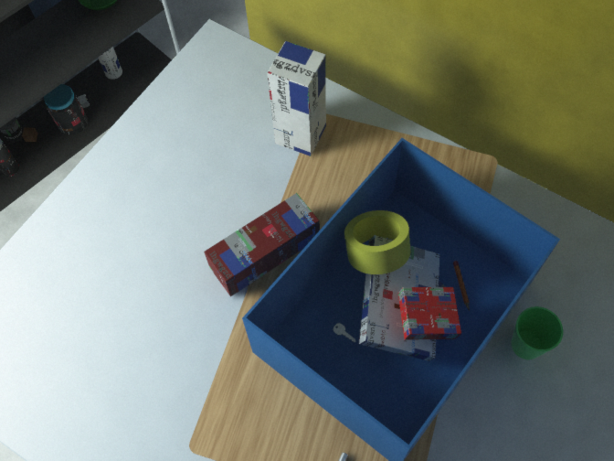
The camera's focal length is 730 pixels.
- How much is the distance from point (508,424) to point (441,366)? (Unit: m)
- The distance is about 0.14 m.
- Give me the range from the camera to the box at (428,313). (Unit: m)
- Somewhere near 1.15 m.
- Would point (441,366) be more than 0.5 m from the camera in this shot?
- yep
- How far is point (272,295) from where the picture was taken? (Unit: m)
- About 1.12 m from the camera.
